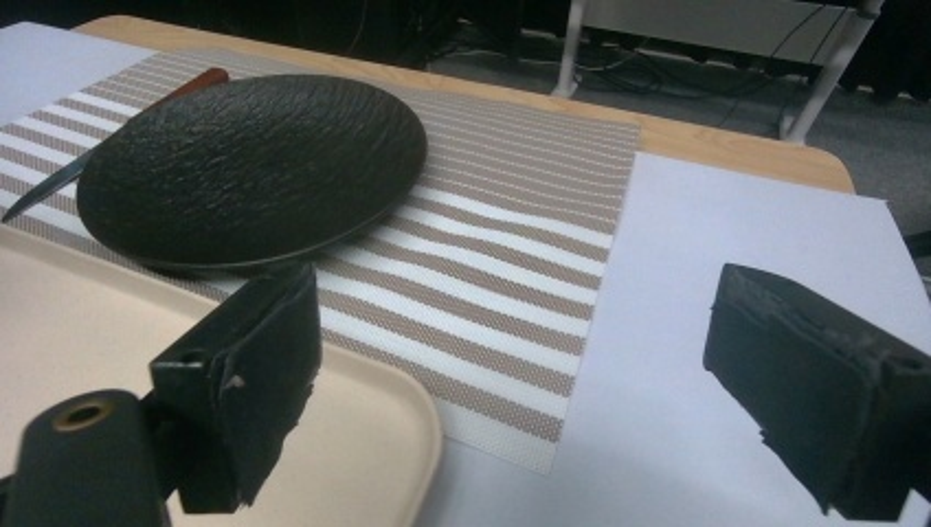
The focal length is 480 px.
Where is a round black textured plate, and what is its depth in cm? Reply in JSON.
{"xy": [262, 165], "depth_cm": 31.5}
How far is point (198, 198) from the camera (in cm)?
28.9
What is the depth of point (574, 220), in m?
0.295
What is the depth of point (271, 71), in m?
0.437
